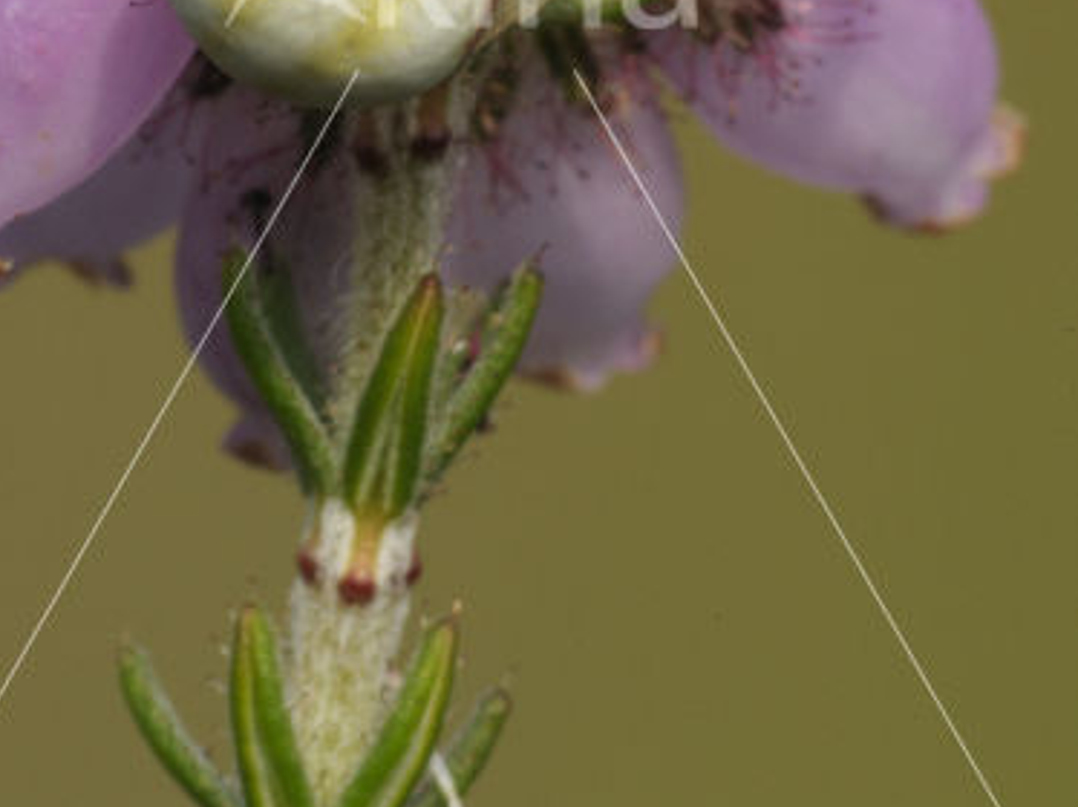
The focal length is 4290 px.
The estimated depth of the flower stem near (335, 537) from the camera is 6.8 centimetres.
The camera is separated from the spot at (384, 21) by 6.2 centimetres.
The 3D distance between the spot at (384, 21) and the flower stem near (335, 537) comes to 1.0 centimetres.
